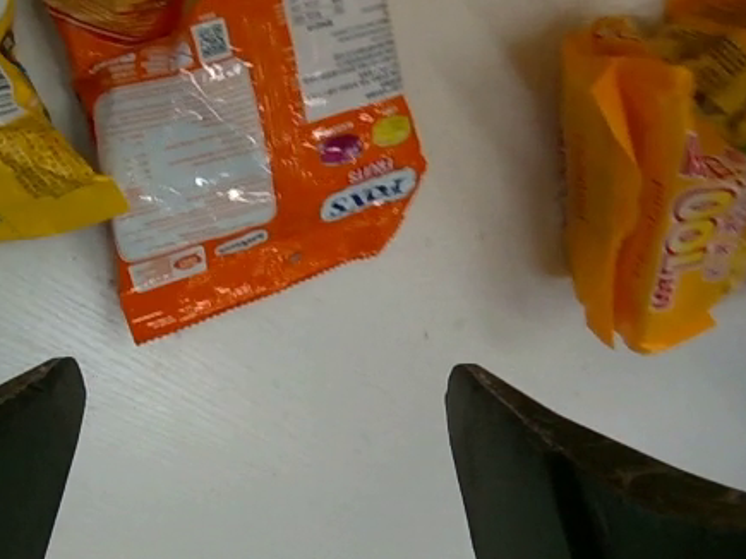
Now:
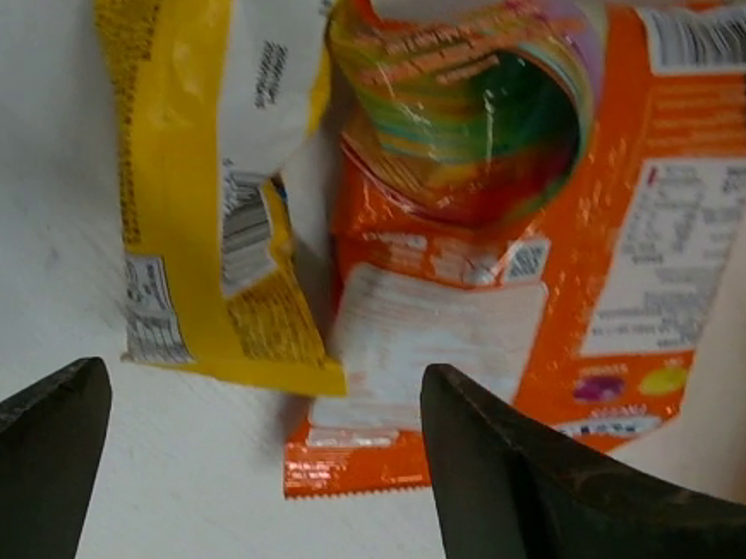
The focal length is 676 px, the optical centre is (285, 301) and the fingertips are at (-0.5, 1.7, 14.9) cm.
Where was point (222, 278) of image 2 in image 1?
out of view
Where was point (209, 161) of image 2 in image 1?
out of view
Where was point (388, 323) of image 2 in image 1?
[133, 129]
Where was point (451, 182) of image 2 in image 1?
[137, 5]
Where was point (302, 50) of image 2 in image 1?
out of view
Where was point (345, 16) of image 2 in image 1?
out of view
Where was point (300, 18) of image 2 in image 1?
out of view
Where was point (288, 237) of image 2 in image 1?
[34, 98]
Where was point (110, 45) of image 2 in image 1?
out of view
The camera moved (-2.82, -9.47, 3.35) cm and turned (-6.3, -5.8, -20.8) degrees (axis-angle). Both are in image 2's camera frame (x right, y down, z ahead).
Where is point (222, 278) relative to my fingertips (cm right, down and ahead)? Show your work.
Same point in image 1: out of view, so can't triangulate
Estimated depth ≈ 16.0 cm
Right of the camera = (x - centre x) · depth / focal length = (222 - 285) · 16.0 / 676 = -1.5 cm
Down from the camera = (y - centre y) · depth / focal length = (278 - 301) · 16.0 / 676 = -0.5 cm
Offset = (right, down, depth) - fingertips = (-1.5, -0.5, 16.0) - (-0.5, 1.7, 14.9) = (-1.0, -2.2, 1.1) cm
Would the fingertips close on that exact spot? no
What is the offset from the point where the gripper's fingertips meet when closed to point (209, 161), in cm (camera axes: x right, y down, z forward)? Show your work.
Same point in image 1: out of view, so can't triangulate
Estimated depth ≈ 15.4 cm
Right of the camera = (x - centre x) · depth / focal length = (209 - 285) · 15.4 / 676 = -1.7 cm
Down from the camera = (y - centre y) · depth / focal length = (161 - 301) · 15.4 / 676 = -3.2 cm
Offset = (right, down, depth) - fingertips = (-1.7, -3.2, 15.4) - (-0.5, 1.7, 14.9) = (-1.2, -4.9, 0.5) cm
Would the fingertips close on that exact spot? no
